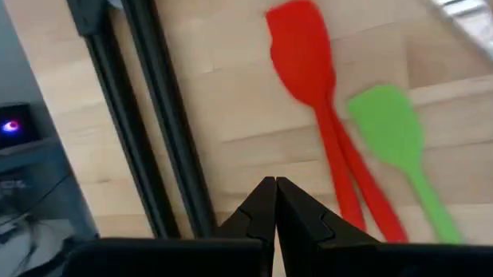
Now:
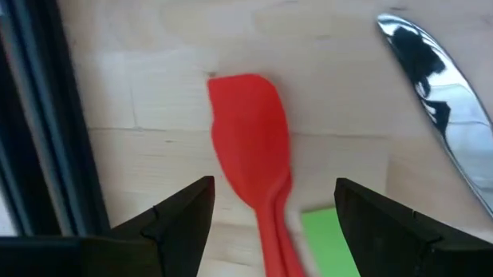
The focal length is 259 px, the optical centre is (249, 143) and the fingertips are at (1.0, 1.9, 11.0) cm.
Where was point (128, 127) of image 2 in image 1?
[207, 71]
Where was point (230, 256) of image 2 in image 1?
[295, 157]
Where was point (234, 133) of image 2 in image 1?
[287, 49]
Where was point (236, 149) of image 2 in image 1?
[290, 61]
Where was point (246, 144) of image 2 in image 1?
[297, 55]
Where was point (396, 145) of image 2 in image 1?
[404, 27]
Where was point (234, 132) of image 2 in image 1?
[287, 48]
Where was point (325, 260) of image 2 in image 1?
[371, 135]
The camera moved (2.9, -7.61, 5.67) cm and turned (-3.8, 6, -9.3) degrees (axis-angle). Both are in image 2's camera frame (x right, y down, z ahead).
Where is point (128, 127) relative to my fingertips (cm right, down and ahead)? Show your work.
Match in image 1: (207, 71)
Lens distortion: small
Without the rotation = (207, 71) rotated by (3.8, -6, 9.3) degrees = (192, 42)
Parallax in y = 42 - 127 = -85 px
Pixels from centre = 42 - 143 = -101 px
Depth = (focal length · move down - pixels from centre · move ahead) / parallax = (259 · (-7.61) - (-101) · 5.67) / (-85) = (-1970.99 - (-572.67)) / (-85) = -1398.32 / (-85) = 16.5 cm
Right of the camera = (x - centre x) · depth / focal length = (128 - 249) · 16.5 / 259 = -7.7 cm
Down from the camera = (y - centre y) · depth / focal length = (127 - 143) · 16.5 / 259 = -1.0 cm
From the fingertips = (right, down, depth) - fingertips = (-7.7, -1.0, 16.5) - (1.0, 1.9, 11.0) = (-8.7, -2.9, 5.5) cm
Between the fingers? no
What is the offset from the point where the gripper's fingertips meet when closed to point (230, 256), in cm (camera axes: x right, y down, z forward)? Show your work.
Match in image 1: (295, 157)
Lens distortion: small
Without the rotation = (295, 157) rotated by (3.8, -6, 9.3) degrees = (266, 145)
Parallax in y = 145 - 256 = -111 px
Pixels from centre = 145 - 143 = 2 px
Depth = (focal length · move down - pixels from centre · move ahead) / parallax = (259 · (-7.61) - 2 · 5.67) / (-111) = (-1970.99 - 11.34) / (-111) = -1982.33 / (-111) = 17.9 cm
Right of the camera = (x - centre x) · depth / focal length = (230 - 249) · 17.9 / 259 = -1.3 cm
Down from the camera = (y - centre y) · depth / focal length = (256 - 143) · 17.9 / 259 = 7.8 cm
From the fingertips = (right, down, depth) - fingertips = (-1.3, 7.8, 17.9) - (1.0, 1.9, 11.0) = (-2.3, 5.9, 6.9) cm
Between the fingers? no
